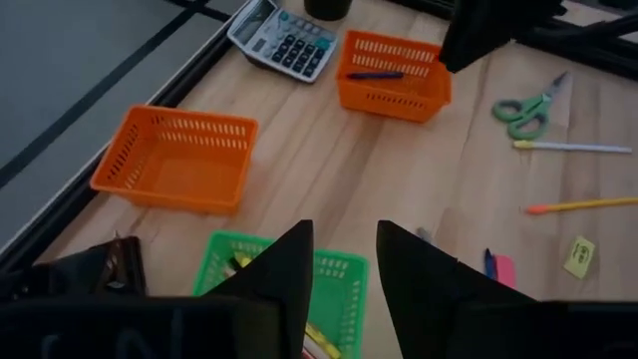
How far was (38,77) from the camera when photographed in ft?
4.827

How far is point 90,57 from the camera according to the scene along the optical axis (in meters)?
1.564

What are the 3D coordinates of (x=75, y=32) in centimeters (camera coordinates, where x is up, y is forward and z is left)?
(77.2, 164.2, 126.5)

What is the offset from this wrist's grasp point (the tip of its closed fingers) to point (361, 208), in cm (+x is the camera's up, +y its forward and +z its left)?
(-1.3, 28.3, -3.9)

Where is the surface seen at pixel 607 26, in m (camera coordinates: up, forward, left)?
(0.247, 0.506, -0.453)

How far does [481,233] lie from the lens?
38.7cm

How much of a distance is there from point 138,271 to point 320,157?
245mm

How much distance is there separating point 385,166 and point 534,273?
213 mm

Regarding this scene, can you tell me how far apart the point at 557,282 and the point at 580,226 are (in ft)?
0.292

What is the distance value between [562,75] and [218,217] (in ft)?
1.931

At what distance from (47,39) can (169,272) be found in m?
1.926

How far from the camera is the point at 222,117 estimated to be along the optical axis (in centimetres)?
37.4

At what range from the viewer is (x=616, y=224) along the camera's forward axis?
1.329ft

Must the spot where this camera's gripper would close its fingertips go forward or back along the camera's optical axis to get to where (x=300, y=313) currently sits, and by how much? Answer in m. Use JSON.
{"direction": "back", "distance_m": 0.029}

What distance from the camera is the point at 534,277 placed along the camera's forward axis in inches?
14.36

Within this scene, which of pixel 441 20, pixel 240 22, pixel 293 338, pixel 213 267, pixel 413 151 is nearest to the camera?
pixel 293 338

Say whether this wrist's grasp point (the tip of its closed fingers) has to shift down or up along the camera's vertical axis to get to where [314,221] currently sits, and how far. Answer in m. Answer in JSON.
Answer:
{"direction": "down", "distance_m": 0.027}

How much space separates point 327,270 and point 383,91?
0.234 m

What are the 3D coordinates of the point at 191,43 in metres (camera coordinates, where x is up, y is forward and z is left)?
(0.726, 1.674, 0.675)

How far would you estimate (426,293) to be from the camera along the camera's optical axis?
70mm

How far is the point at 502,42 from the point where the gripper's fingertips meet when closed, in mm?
223

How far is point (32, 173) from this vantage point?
4.039ft

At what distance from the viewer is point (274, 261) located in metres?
0.074

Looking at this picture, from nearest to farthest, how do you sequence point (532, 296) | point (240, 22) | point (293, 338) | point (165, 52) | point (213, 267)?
1. point (293, 338)
2. point (213, 267)
3. point (532, 296)
4. point (240, 22)
5. point (165, 52)

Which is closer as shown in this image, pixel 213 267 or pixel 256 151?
pixel 213 267

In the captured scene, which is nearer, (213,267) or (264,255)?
(264,255)
